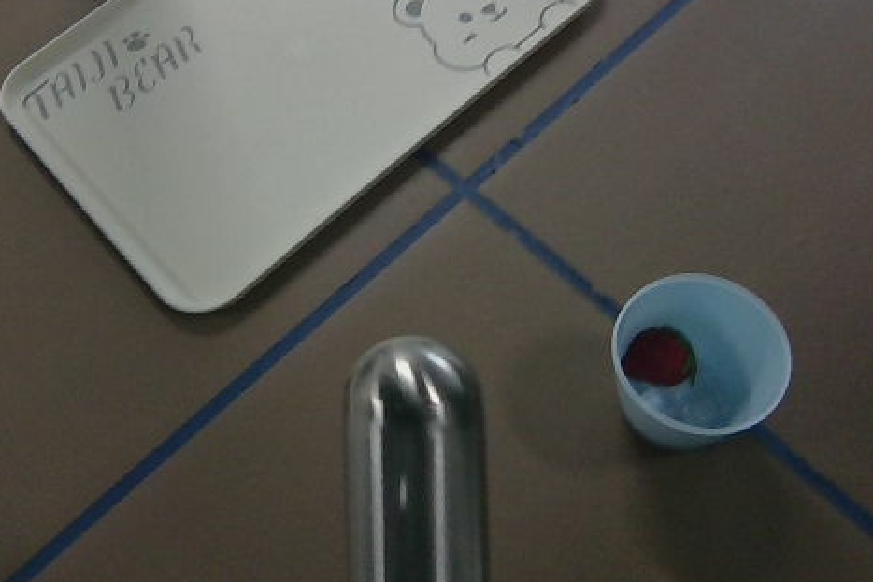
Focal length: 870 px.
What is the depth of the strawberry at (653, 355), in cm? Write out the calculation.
True size ≈ 3.8 cm
Opposite edges: (623, 355), (694, 355)
Apparent size = 694 − 623 = 71 px
Depth = focal length × true size / apparent size = 870 × 3.8 / 71 = 46.6 cm
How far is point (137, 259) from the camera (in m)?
0.557
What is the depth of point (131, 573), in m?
0.469
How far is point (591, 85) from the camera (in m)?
0.570
